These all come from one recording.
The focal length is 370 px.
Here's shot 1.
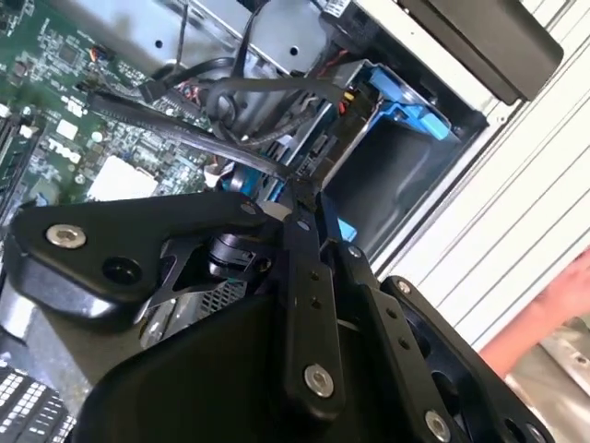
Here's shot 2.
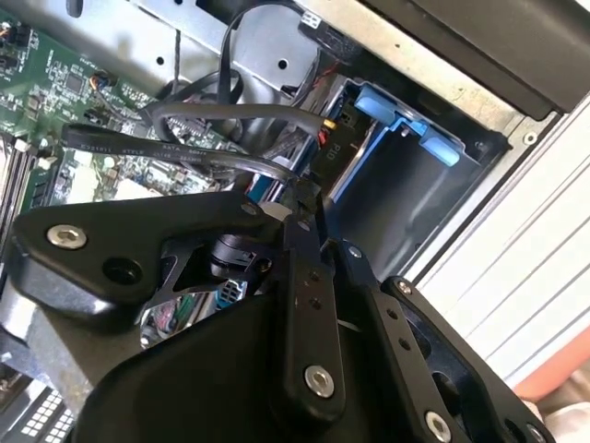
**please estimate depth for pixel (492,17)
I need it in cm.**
The depth is 12.0 centimetres.

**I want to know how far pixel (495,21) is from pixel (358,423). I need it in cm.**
12.9 centimetres or so.

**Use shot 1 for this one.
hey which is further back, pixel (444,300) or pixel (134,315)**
Pixel (444,300), by depth.

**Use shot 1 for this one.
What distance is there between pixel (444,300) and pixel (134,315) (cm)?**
That's roughly 41.4 centimetres.

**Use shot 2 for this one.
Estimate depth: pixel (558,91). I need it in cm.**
Depth: 12.7 centimetres.

